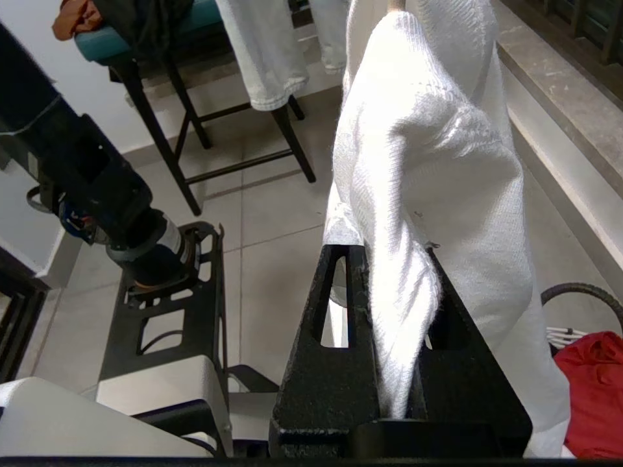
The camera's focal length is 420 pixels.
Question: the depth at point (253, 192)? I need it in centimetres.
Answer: 144 centimetres.

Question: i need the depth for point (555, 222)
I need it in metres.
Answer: 1.00 metres.

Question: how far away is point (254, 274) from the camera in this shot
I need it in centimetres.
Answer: 120 centimetres.

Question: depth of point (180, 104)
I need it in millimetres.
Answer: 1650 millimetres.

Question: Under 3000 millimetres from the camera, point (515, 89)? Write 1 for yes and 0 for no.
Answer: 1

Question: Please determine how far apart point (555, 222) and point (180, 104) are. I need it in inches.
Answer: 54 inches.

